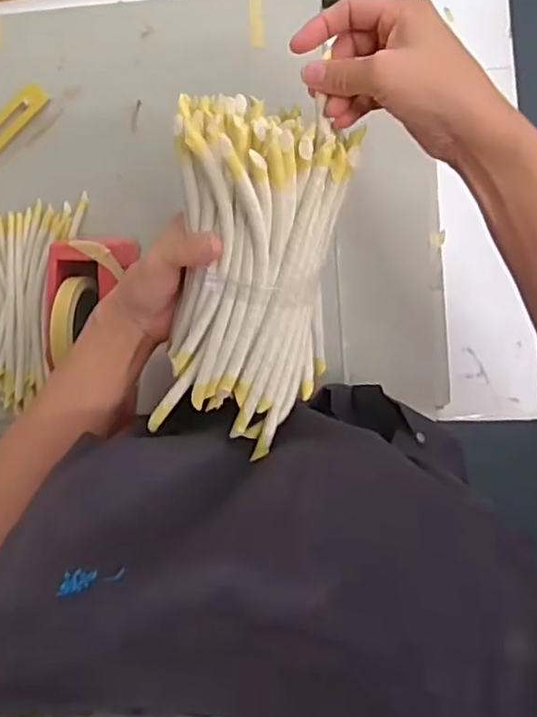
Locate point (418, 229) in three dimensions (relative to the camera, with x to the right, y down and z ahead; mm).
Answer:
(152, -143, 642)

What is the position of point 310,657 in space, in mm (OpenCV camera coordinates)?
(14, 114, 291)

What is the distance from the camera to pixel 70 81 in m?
0.612

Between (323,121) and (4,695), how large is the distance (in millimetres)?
339

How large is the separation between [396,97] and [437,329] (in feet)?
1.168

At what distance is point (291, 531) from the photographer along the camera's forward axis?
35.4 cm

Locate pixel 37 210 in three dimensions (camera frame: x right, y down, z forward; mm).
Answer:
(-250, -164, 626)

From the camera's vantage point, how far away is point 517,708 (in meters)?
0.272

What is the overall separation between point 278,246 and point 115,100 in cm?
35.5

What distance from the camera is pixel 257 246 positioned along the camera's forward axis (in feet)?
1.288

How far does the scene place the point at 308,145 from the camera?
36.0 centimetres

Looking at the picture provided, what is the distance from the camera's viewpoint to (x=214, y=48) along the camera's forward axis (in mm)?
607

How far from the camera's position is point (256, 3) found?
0.593 metres

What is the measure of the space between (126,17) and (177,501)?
1.646 ft

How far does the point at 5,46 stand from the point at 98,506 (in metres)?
0.521

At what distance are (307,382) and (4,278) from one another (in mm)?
357

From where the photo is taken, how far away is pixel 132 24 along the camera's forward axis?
59.4cm

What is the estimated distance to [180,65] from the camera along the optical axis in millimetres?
613
